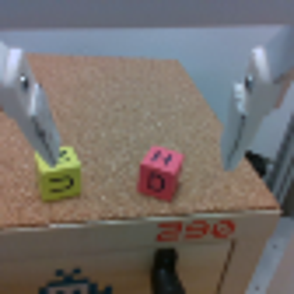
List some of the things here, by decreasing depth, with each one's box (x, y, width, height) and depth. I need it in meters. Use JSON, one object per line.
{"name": "red letter cube", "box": [136, 147, 46, 53], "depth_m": 0.336}
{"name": "yellow letter cube", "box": [35, 147, 45, 53], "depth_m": 0.328}

